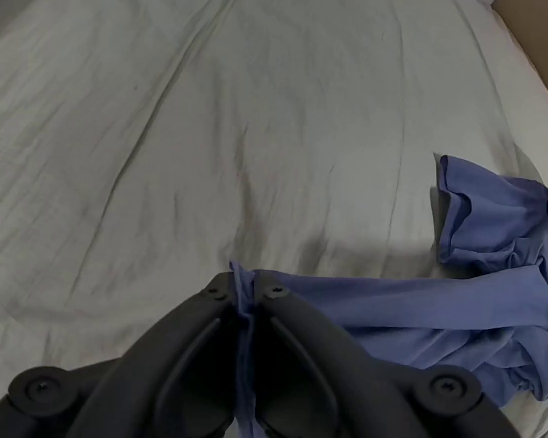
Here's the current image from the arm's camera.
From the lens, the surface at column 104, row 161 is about 22.2 centimetres away.
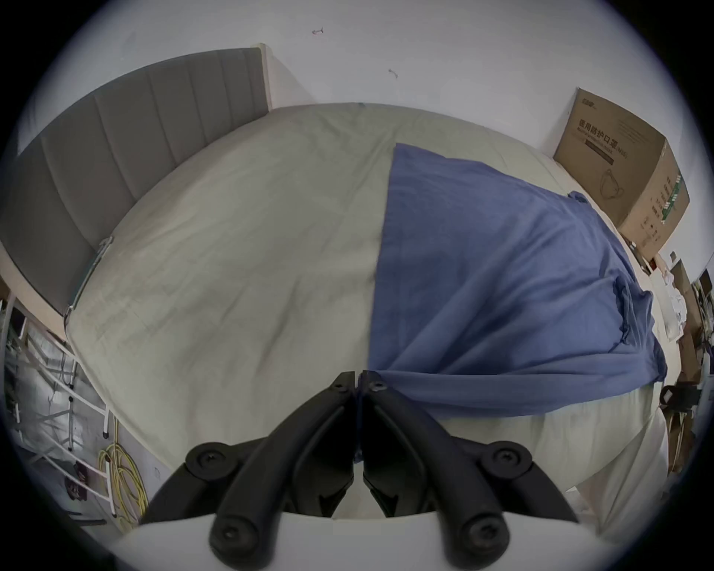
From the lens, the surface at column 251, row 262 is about 17.9 centimetres away.
